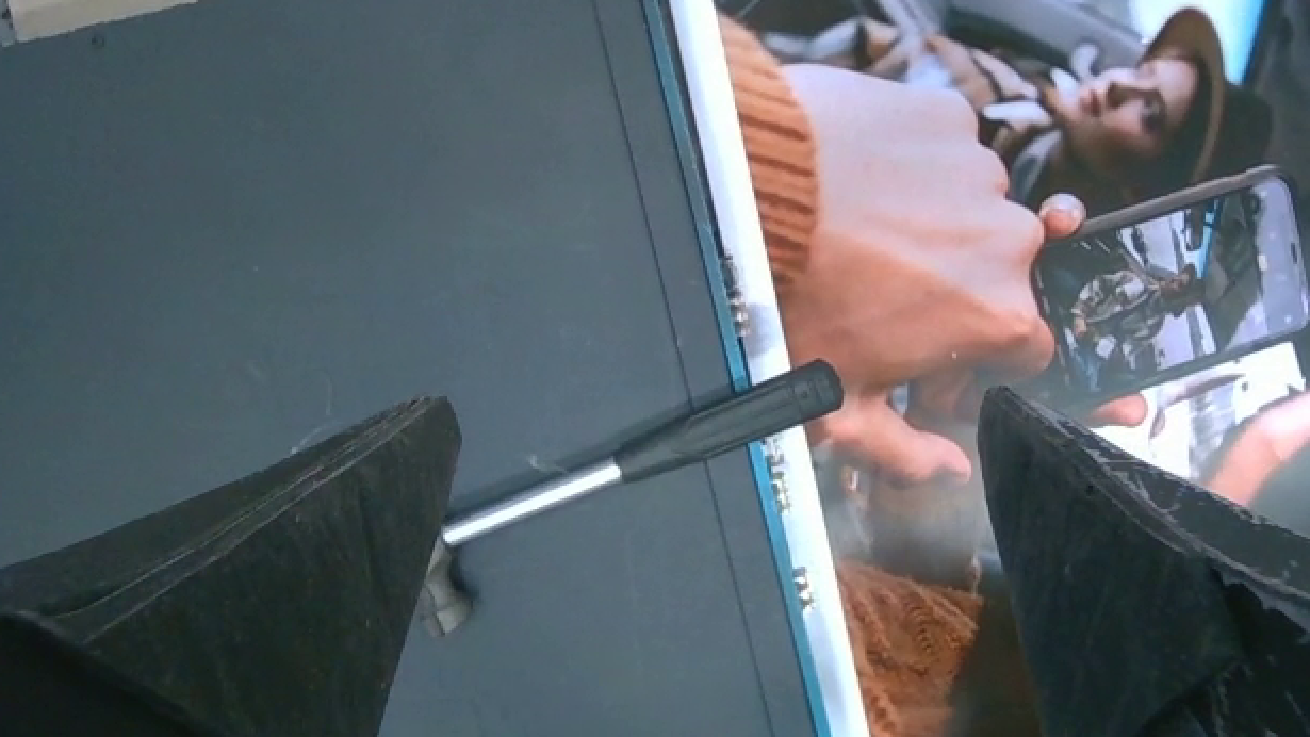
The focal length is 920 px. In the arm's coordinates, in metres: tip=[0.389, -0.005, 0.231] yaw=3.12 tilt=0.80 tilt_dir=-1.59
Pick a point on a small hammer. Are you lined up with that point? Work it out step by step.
Small hammer: at (799, 397)
Going straight down, the gripper lands at: (741, 303)
Error right in the image ≈ 0.021 m
Error up in the image ≈ -0.030 m
Image right, in the arm's axes = (cos(yaw), sin(yaw)) = (cos(3.12), sin(3.12)) = (-1.000, 0.022)
Image up, in the arm's axes = (-sin(yaw), cos(yaw)) = (-0.022, -1.000)
Move = error right * image right + error up * image up = 0.021 * (-1.000, 0.022) + (-0.030) * (-0.022, -1.000) = (-0.020, 0.030) m
New position = tip + move = (0.389, -0.005) + (-0.020, 0.030) = (0.369, 0.025) m
Distance to move = sqrt((-0.020)^2 + 0.030^2) = 0.036 m
Lined up (within 0.02 m)? 0.036 >= 0.02, so no
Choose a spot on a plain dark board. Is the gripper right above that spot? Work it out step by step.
Plain dark board: at (297, 201)
Going straight down, the gripper lands at: (741, 303)
Error right in the image ≈ -0.153 m
Error up in the image ≈ 0.037 m
Image right, in the arm's axes = (cos(yaw), sin(yaw)) = (cos(3.12), sin(3.12)) = (-1.000, 0.022)
Image up, in the arm's axes = (-sin(yaw), cos(yaw)) = (-0.022, -1.000)
Move = error right * image right + error up * image up = -0.153 * (-1.000, 0.022) + 0.037 * (-0.022, -1.000) = (0.152, -0.040) m
New position = tip + move = (0.389, -0.005) + (0.152, -0.040) = (0.541, -0.045) m
Distance to move = sqrt(0.152^2 + (-0.040)^2) = 0.157 m
Lined up (within 0.02 m)? 0.157 >= 0.02, so no
